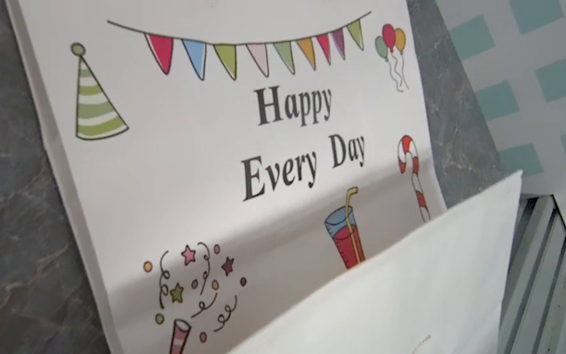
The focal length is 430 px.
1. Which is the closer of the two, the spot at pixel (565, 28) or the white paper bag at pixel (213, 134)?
white paper bag at pixel (213, 134)
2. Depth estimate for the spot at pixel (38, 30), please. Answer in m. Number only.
0.12
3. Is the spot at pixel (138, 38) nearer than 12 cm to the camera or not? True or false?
false
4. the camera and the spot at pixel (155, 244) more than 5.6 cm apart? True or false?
true
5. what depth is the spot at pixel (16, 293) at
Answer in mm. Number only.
103
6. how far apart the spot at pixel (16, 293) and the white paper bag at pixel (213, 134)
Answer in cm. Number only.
9
